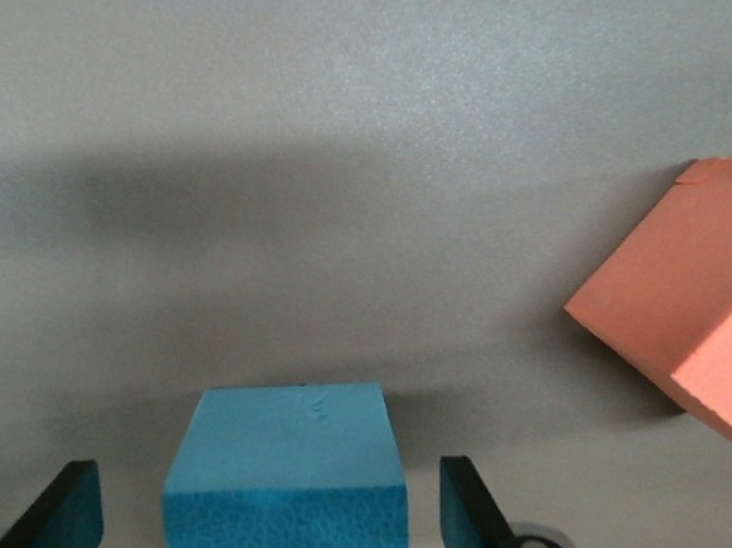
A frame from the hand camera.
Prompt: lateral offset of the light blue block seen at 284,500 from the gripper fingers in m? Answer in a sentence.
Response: Measured left/right from the fingertips, the light blue block seen at 284,500 sits 0.005 metres right.

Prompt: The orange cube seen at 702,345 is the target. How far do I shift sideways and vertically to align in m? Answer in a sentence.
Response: To face the orange cube seen at 702,345 head-on, the hand should translate 0.098 metres right and 0.044 metres up.

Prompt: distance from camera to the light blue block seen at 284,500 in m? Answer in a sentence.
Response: From the viewpoint of this photo, the light blue block seen at 284,500 is 0.131 metres away.

